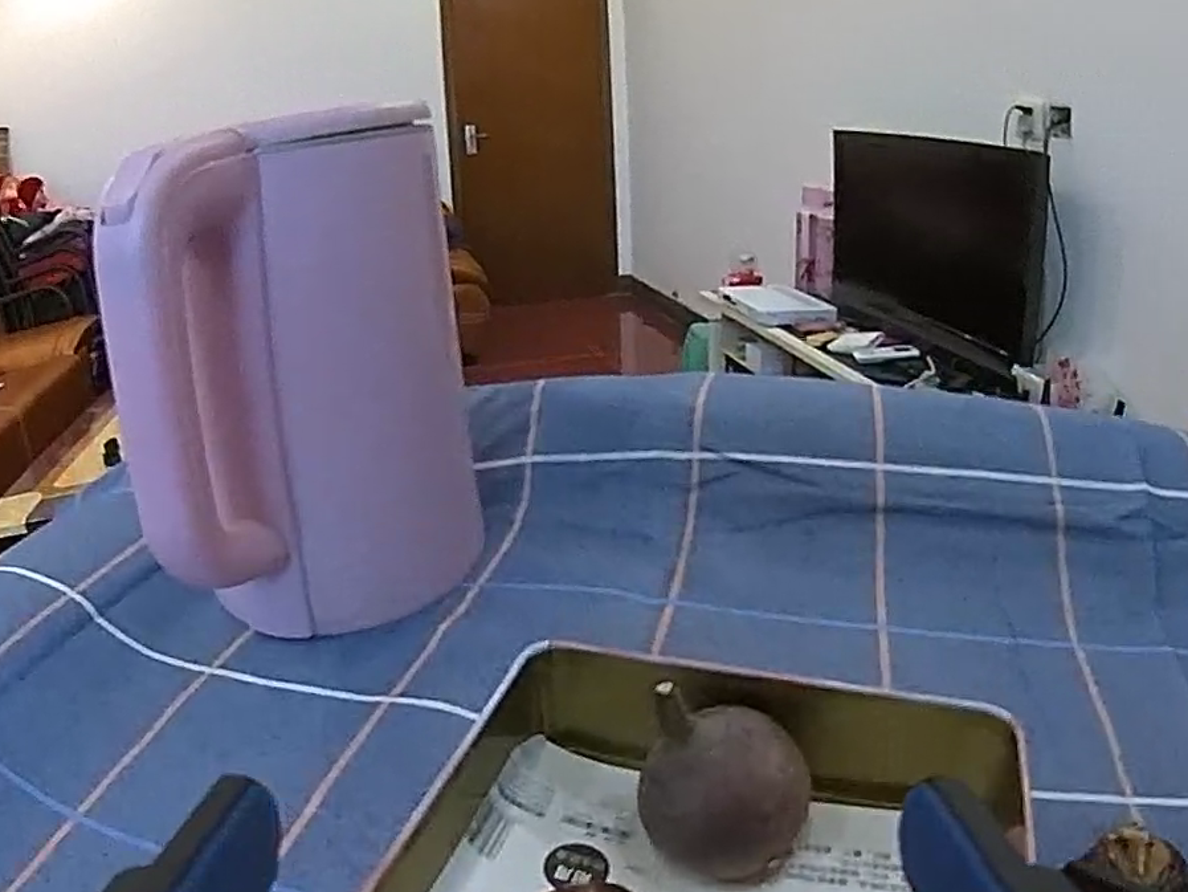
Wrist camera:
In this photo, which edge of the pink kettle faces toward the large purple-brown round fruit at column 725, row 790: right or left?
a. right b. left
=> a
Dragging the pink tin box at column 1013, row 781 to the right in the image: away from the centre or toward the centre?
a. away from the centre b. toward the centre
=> a
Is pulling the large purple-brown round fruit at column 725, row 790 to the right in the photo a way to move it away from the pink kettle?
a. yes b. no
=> a
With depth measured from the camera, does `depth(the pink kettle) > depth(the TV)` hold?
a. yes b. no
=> b
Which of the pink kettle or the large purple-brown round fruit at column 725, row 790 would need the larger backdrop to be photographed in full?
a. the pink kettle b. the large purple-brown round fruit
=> a
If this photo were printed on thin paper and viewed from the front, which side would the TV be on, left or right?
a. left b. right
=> b
